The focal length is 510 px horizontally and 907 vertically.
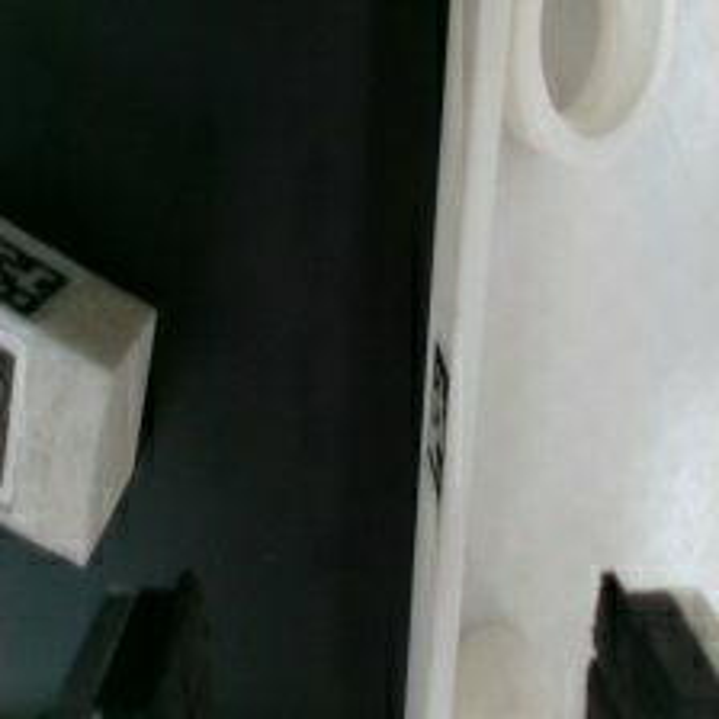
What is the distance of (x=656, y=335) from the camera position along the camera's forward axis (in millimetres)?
149

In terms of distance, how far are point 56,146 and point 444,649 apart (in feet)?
0.42

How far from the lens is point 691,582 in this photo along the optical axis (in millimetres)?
164

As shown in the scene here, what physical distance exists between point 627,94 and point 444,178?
1.71 inches

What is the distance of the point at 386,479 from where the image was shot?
156 millimetres

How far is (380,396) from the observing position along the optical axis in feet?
0.50

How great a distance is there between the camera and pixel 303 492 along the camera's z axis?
15.6 centimetres

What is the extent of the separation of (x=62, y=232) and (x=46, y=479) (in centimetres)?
4.2

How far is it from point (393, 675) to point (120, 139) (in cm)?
12.3

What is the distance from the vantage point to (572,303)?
0.15 m

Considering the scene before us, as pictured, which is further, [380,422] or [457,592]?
[380,422]

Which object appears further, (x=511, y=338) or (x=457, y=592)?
(x=511, y=338)

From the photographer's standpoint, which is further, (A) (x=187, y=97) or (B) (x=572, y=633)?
(B) (x=572, y=633)

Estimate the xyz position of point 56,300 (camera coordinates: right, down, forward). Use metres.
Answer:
(-0.077, -0.008, 0.127)

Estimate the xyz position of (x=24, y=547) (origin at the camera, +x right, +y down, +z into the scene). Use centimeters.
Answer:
(-10.5, 3.4, 15.7)

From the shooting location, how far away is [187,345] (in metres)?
0.15

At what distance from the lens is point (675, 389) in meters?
0.15

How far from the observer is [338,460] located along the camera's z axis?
15.4 centimetres

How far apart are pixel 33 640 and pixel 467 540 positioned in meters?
0.14

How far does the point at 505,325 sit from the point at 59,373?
11.5 cm

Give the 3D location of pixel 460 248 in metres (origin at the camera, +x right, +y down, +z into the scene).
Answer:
(0.021, -0.013, 0.113)
